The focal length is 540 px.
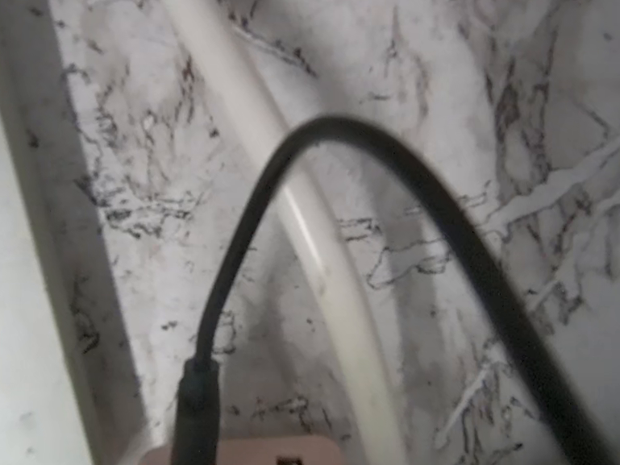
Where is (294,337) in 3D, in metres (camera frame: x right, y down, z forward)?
(-0.004, 0.020, 0.112)

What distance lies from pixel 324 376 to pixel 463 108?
5.8 cm

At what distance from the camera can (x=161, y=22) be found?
9.7 cm

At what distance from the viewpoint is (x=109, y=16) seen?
0.095 meters

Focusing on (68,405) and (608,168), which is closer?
(68,405)

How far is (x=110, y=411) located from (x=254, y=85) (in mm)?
67

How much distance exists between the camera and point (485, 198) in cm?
11.4

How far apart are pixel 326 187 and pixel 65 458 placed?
2.67 inches

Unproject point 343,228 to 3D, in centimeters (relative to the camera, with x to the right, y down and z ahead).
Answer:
(0.6, -0.1, 10.9)

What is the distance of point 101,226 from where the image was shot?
10.2 centimetres

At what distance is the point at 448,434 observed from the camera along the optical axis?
0.400 ft

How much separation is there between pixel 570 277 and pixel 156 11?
0.098 meters

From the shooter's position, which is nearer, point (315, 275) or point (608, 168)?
point (315, 275)

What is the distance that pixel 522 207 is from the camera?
115mm

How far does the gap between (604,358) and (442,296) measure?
0.137ft

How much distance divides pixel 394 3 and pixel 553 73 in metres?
0.035

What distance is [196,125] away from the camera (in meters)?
0.101

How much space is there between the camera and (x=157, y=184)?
10.2 cm

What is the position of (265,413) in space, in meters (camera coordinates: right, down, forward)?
(-0.010, 0.036, 0.113)

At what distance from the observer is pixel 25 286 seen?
0.088 meters
